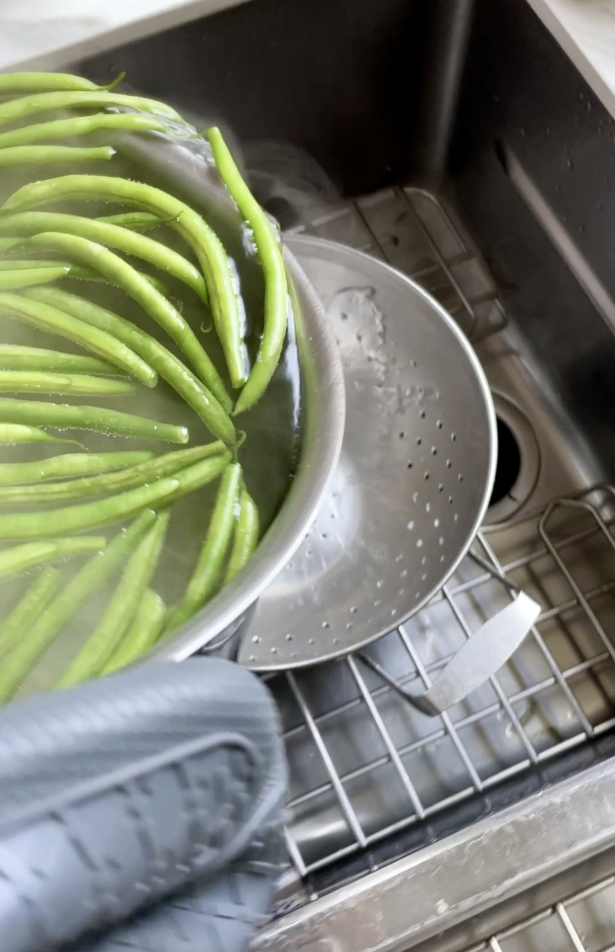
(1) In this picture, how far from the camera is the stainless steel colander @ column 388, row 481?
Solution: approximately 594mm
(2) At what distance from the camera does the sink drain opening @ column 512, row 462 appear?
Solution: approximately 645mm
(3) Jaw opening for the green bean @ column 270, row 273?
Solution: approximately 9mm
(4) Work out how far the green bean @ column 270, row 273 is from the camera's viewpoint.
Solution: approximately 474mm
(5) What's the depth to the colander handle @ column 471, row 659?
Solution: approximately 501mm
